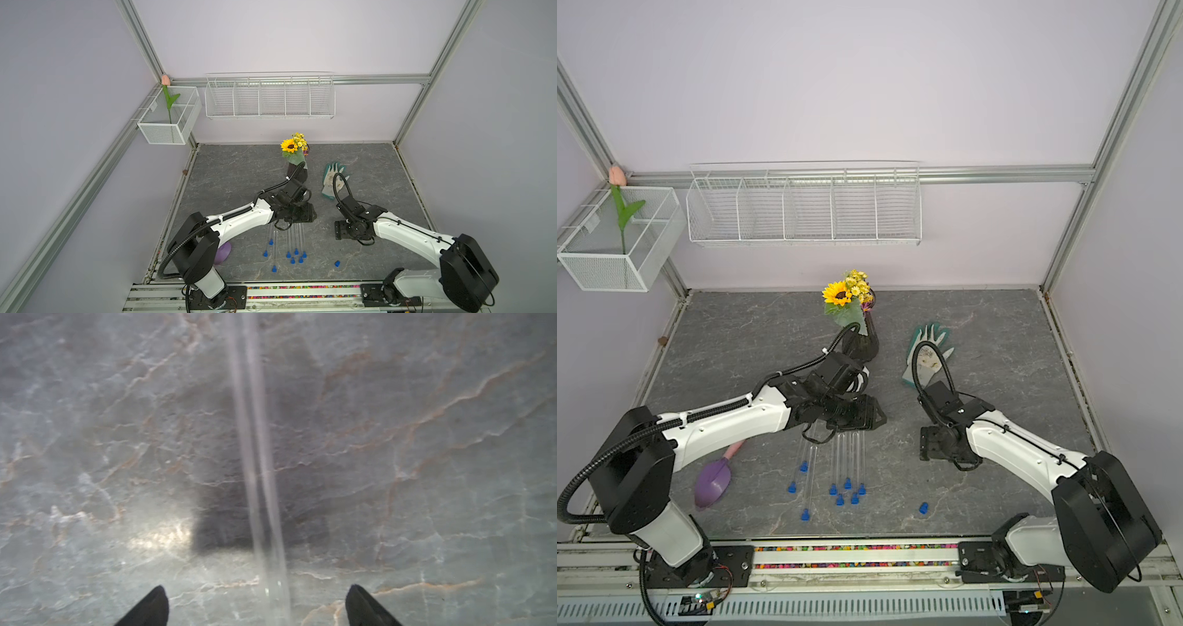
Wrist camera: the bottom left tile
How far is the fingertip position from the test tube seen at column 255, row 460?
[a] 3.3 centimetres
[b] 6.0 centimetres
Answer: b
